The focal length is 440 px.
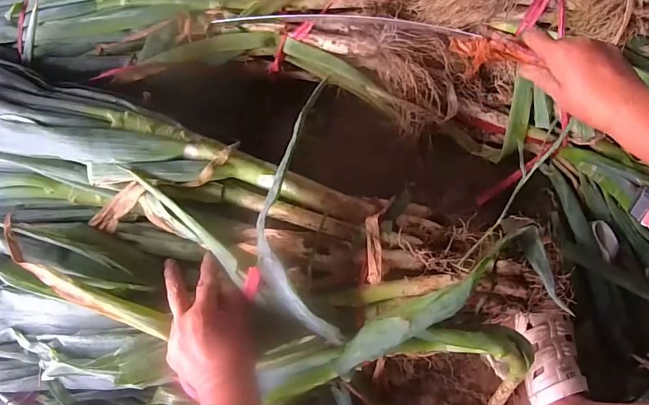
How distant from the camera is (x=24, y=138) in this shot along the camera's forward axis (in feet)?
1.264

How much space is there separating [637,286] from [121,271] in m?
0.739

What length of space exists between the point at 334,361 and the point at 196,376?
13.3cm

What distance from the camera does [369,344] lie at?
39.0 cm

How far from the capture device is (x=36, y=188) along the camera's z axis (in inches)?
16.17

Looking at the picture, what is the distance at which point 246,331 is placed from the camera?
377 mm

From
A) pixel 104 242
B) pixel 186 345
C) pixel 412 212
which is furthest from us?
pixel 412 212

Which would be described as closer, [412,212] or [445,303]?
[445,303]

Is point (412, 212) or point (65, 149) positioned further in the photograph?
point (412, 212)

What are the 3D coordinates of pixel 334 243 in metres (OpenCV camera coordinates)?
(0.009, 0.039, 0.416)

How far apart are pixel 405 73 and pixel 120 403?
0.542 m

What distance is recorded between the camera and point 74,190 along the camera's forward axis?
16.35 inches

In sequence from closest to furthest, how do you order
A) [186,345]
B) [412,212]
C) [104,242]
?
[186,345] → [104,242] → [412,212]

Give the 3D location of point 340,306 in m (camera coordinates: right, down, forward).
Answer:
(0.016, 0.097, 0.403)

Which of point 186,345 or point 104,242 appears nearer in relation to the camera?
point 186,345

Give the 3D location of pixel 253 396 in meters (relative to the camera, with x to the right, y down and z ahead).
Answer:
(-0.059, 0.166, 0.345)

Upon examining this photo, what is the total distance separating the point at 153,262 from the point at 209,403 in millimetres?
158

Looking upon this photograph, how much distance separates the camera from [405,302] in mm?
405

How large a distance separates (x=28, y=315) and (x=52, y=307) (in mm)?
51

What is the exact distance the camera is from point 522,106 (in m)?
0.544

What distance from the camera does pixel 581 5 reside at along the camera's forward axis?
474 millimetres

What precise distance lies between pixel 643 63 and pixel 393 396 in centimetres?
61.9

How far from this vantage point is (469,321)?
442mm
